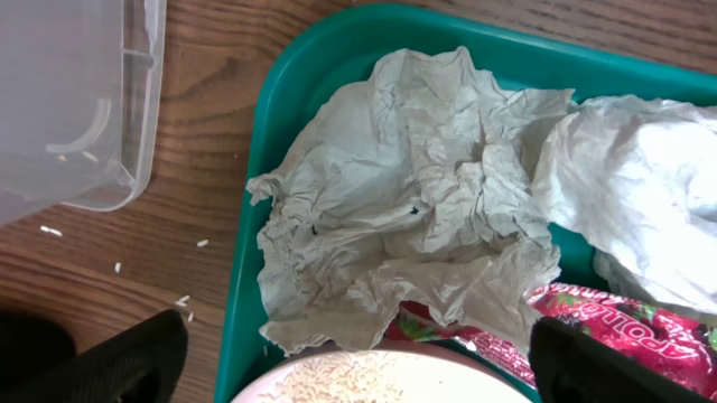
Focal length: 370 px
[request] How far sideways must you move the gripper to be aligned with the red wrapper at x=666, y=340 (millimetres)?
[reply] 104 mm right.
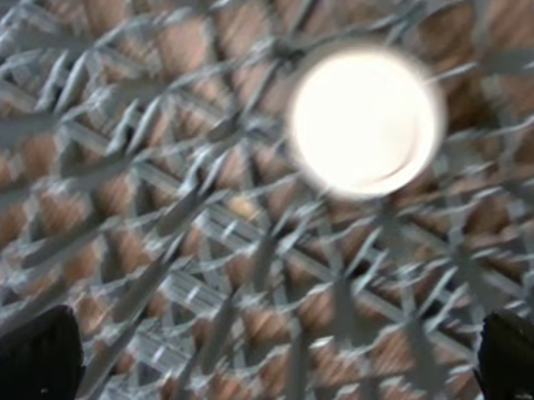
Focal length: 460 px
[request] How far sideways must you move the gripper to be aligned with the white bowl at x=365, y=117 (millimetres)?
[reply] 32 mm right.
